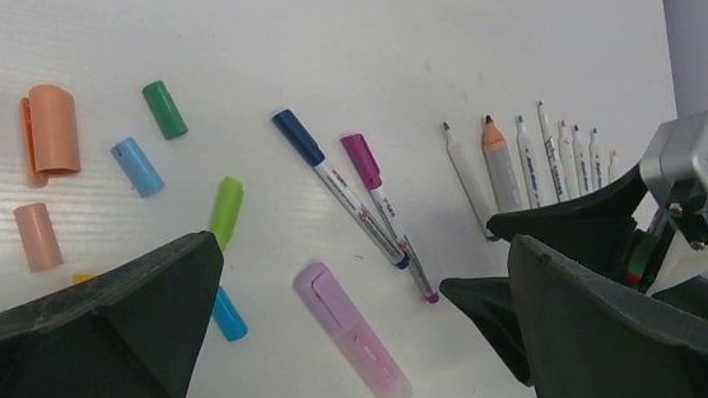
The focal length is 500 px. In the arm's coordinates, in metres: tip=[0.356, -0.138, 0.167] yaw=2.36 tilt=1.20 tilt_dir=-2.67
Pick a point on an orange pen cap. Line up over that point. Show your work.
Orange pen cap: pixel (47, 112)
Going straight down, the gripper lands at: (190, 259)
Gap right in the picture ≈ -0.077 m
Gap up in the picture ≈ 0.062 m
Picture right, in the arm's axes = (cos(yaw), sin(yaw)) = (cos(2.36), sin(2.36)) = (-0.710, 0.704)
Picture up, in the arm's axes = (-sin(yaw), cos(yaw)) = (-0.704, -0.710)
Move = gap right × picture right + gap up × picture up = -0.077 × (-0.710, 0.704) + 0.062 × (-0.704, -0.710) = (0.011, -0.098) m
New position = tip + move = (0.356, -0.138) + (0.011, -0.098) = (0.367, -0.236) m
Distance to move = √(0.011² + (-0.098)²) = 0.099 m
Lined up to begin with (within 0.02 m)? 0.099 ≥ 0.02, so no
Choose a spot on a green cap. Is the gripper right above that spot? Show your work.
Green cap: pixel (158, 97)
Going straight down, the gripper lands at: (190, 259)
Gap right in the picture ≈ -0.028 m
Gap up in the picture ≈ 0.085 m
Picture right, in the arm's axes = (cos(yaw), sin(yaw)) = (cos(2.36), sin(2.36)) = (-0.710, 0.704)
Picture up, in the arm's axes = (-sin(yaw), cos(yaw)) = (-0.704, -0.710)
Move = gap right × picture right + gap up × picture up = -0.028 × (-0.710, 0.704) + 0.085 × (-0.704, -0.710) = (-0.040, -0.080) m
New position = tip + move = (0.356, -0.138) + (-0.040, -0.080) = (0.316, -0.218) m
Distance to move = √((-0.040)² + (-0.080)²) = 0.089 m
Lined up (within 0.02 m)? 0.089 ≥ 0.02, so no
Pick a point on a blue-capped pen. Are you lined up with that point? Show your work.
Blue-capped pen: pixel (285, 120)
Going straight down, the gripper lands at: (190, 259)
Gap right in the picture ≈ 0.048 m
Gap up in the picture ≈ 0.088 m
Picture right, in the arm's axes = (cos(yaw), sin(yaw)) = (cos(2.36), sin(2.36)) = (-0.710, 0.704)
Picture up, in the arm's axes = (-sin(yaw), cos(yaw)) = (-0.704, -0.710)
Move = gap right × picture right + gap up × picture up = 0.048 × (-0.710, 0.704) + 0.088 × (-0.704, -0.710) = (-0.096, -0.029) m
New position = tip + move = (0.356, -0.138) + (-0.096, -0.029) = (0.260, -0.167) m
Distance to move = √((-0.096)² + (-0.029)²) = 0.100 m
Lined up (within 0.02 m)? 0.100 ≥ 0.02, so no
